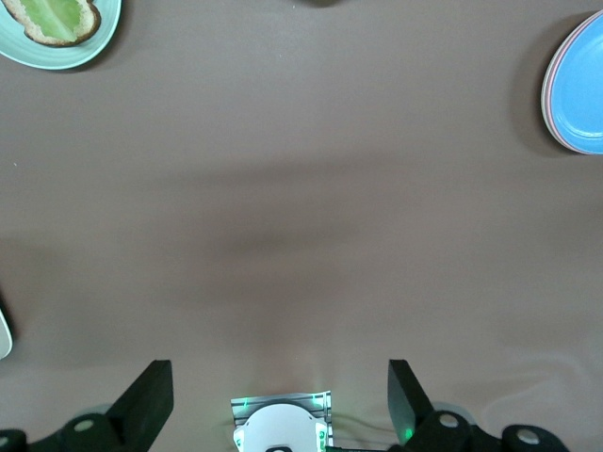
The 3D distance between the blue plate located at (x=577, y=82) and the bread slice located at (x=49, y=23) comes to 27.4 inches.
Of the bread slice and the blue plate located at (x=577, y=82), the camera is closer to the bread slice.
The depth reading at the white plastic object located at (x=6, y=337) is 23.5 inches.
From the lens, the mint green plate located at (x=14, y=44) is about 17.8 inches away.
